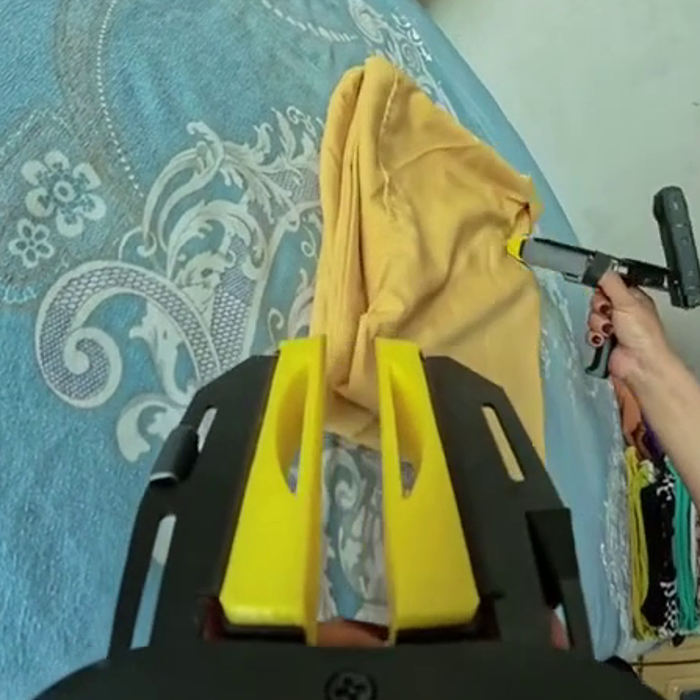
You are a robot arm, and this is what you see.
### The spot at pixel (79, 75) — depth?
Around 7.3 inches.

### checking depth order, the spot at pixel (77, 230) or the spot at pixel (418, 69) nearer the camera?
The spot at pixel (77, 230).

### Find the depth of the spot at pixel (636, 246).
Around 46.4 inches.

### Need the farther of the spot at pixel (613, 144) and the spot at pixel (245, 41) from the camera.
The spot at pixel (613, 144).

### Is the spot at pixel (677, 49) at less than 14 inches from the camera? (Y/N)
N.

